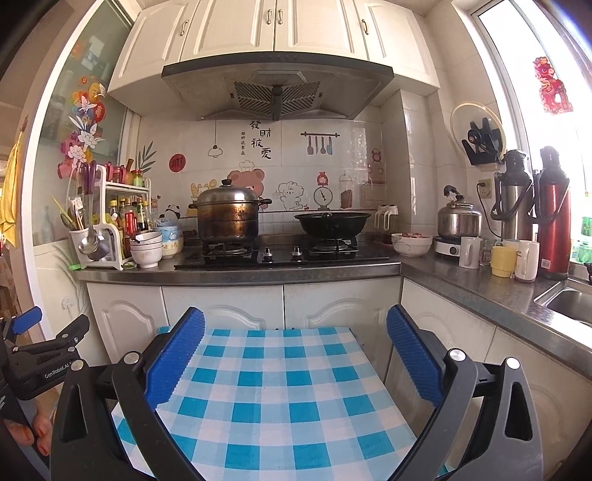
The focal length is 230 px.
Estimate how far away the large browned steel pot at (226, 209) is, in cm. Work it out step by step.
True size ≈ 22.6 cm
Edges: (214, 242), (241, 187)
Size in the image = sqrt((241 - 214)^2 + (242 - 187)^2) = 61 px
Depth = focal length * true size / size in the image = 230 * 22.6 / 61 = 85.2 cm
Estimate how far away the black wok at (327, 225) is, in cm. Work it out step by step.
True size ≈ 25.1 cm
Edges: (301, 225), (364, 225)
Size in the image = 364 - 301 = 63 px
Depth = focal length * true size / size in the image = 230 * 25.1 / 63 = 91.6 cm
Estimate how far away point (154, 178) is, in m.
1.063
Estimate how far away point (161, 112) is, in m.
1.000
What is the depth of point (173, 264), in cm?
70.0
